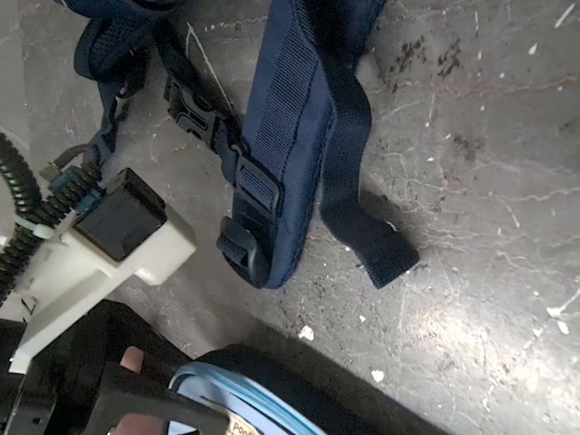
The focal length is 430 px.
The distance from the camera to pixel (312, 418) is 21 cm.
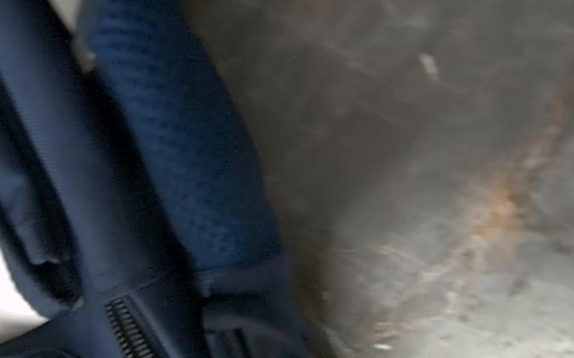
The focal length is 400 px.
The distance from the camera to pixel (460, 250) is 11 cm.
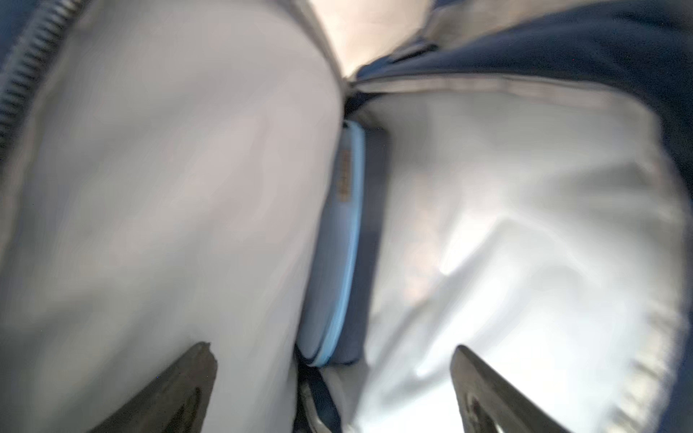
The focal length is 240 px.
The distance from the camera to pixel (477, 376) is 8 cm.
